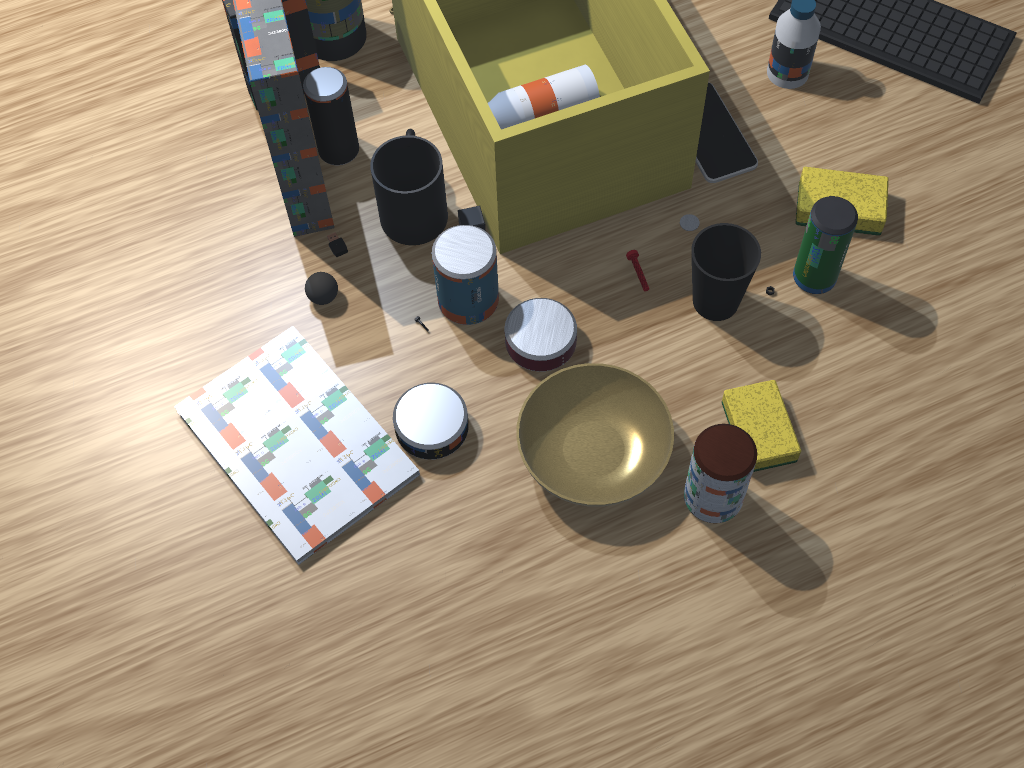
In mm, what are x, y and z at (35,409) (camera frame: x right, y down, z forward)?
(-557, 30, 1598)

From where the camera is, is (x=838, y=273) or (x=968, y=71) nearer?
(x=838, y=273)

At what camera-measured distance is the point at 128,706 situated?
4.690 ft

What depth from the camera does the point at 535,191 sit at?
5.258ft

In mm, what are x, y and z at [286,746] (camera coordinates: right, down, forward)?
(-232, 373, 1406)

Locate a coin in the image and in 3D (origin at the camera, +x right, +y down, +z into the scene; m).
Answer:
(689, 222), at (0.221, -0.201, 1.701)

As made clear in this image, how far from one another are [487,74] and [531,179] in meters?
0.303

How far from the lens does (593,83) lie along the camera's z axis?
1.740 metres

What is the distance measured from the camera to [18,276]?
66.39 inches

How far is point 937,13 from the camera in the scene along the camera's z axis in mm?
1839

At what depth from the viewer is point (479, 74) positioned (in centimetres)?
182.0

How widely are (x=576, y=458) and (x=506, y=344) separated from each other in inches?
6.42

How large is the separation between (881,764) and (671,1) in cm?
104.7

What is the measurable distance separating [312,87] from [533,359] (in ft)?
1.401

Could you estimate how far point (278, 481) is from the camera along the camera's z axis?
1532 mm

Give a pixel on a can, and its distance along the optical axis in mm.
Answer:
(430, 421), 1541 mm

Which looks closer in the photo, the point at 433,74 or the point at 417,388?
the point at 417,388

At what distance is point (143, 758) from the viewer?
1.404 meters

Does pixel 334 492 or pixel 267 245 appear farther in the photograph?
pixel 267 245
